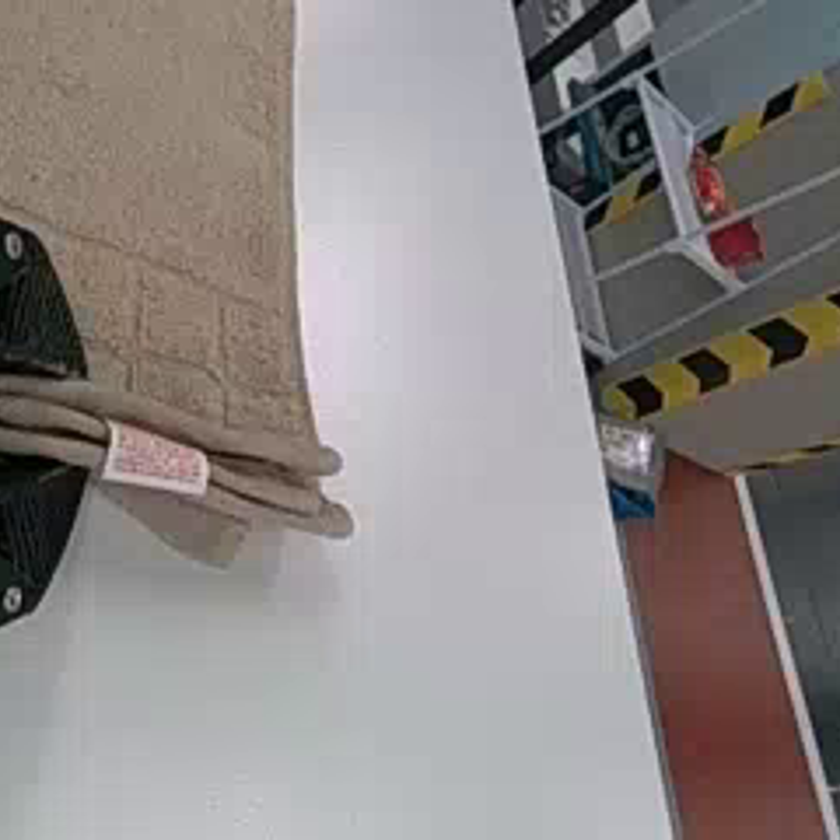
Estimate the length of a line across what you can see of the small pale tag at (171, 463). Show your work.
Actual size ≈ 3.1 cm
Edge pixels: (108, 452), (208, 470)
Apparent size = √((208 − 108)² + (470 − 452)²) = 102 px
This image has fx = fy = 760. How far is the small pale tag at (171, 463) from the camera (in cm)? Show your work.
Distance from the camera = focal length × actual size / apparent size = 760 × 3.1 / 102 = 23.1 cm
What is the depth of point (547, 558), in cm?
35.0
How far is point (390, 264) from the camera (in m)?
0.36
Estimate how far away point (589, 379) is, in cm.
224.2
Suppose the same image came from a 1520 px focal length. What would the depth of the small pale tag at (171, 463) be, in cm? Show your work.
Distance from the camera = focal length × actual size / apparent size = 1520 × 3.1 / 102 = 46.2 cm
